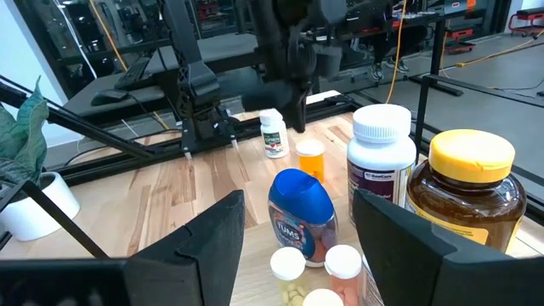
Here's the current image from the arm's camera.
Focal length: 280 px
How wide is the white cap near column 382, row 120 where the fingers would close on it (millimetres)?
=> About 48mm
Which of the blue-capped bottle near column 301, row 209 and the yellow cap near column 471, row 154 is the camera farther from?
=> The blue-capped bottle
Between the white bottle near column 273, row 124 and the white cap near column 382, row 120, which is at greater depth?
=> The white bottle
